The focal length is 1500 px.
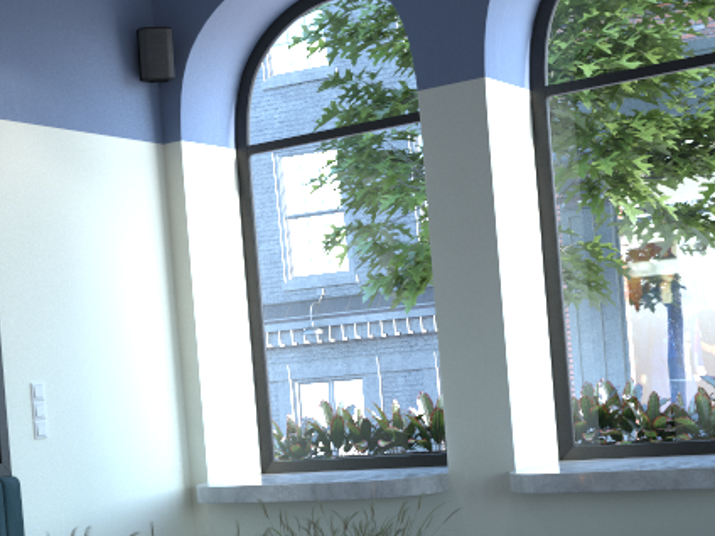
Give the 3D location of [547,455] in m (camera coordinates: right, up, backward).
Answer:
(0.84, -0.84, -6.74)

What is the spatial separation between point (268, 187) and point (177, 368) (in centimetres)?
107

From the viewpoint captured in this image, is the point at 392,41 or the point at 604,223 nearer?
the point at 604,223

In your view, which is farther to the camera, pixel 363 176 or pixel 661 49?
pixel 363 176

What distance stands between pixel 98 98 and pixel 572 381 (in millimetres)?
2541

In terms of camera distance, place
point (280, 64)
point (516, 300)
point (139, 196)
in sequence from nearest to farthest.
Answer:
point (516, 300) < point (139, 196) < point (280, 64)

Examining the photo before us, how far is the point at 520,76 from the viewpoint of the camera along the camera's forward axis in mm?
6892

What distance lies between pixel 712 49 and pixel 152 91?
260 centimetres

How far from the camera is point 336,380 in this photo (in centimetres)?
746

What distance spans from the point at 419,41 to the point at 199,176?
1382mm

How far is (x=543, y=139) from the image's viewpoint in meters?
6.94

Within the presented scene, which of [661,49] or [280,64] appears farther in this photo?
[280,64]

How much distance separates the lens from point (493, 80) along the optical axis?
664 cm

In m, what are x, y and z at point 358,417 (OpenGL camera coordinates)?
(0.00, -0.74, -7.39)

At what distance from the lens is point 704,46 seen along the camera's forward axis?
6626mm

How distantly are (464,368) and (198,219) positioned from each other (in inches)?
65.0

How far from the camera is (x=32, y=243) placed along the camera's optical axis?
6.48 meters

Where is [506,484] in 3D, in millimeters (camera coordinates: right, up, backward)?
(637, -929, -6453)

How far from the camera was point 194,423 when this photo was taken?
23.9 feet

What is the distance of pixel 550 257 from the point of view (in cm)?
691

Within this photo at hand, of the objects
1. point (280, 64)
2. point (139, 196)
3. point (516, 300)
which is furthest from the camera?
point (280, 64)

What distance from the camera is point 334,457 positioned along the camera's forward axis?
24.4ft

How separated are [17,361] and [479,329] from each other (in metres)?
1.99
